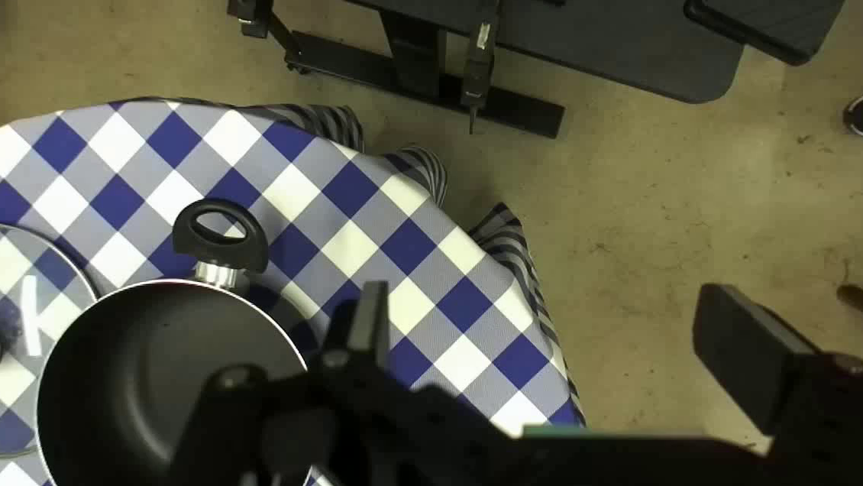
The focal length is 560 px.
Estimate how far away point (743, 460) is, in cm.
9.1
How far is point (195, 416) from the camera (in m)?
0.098
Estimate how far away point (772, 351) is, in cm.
12.7
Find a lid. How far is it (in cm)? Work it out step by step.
Pixel: (17, 286)
Edge pixels: (20, 229), (20, 455)
Apparent span = 455 - 229 = 226 px
Actual span: about 23.5 cm
Depth = focal length * actual span / apparent span = 560 * 23.5 / 226 = 58.2 cm
